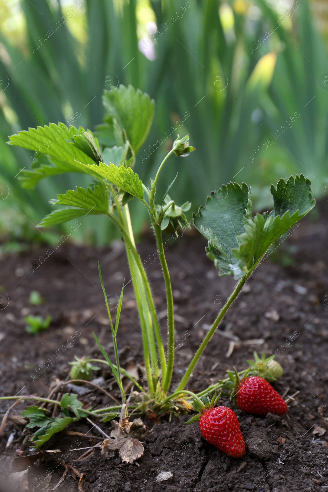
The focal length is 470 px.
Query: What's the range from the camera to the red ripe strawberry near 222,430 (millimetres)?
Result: 252 mm
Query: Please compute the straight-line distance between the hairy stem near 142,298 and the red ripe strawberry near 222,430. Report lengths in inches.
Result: 3.6 in
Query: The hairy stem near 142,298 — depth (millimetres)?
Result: 298 mm
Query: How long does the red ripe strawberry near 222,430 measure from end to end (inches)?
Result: 1.3 in
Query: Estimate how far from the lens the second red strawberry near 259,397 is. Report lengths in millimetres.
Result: 278 mm
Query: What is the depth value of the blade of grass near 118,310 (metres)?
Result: 0.256 m
